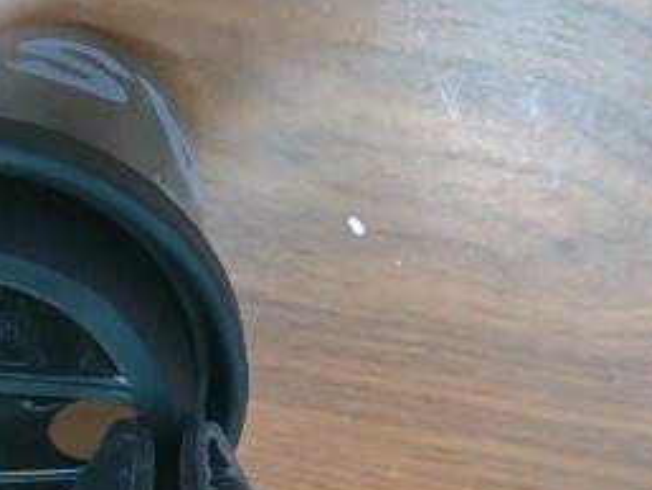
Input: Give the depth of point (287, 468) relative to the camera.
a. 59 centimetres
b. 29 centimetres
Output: b
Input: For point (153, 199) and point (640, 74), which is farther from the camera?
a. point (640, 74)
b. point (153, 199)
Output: a
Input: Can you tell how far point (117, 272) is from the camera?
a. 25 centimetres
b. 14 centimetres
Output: b
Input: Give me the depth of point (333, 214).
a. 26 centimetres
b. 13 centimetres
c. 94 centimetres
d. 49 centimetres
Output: a
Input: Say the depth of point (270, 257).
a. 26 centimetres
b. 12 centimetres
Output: a
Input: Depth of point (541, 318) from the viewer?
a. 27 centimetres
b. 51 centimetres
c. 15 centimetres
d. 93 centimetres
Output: a
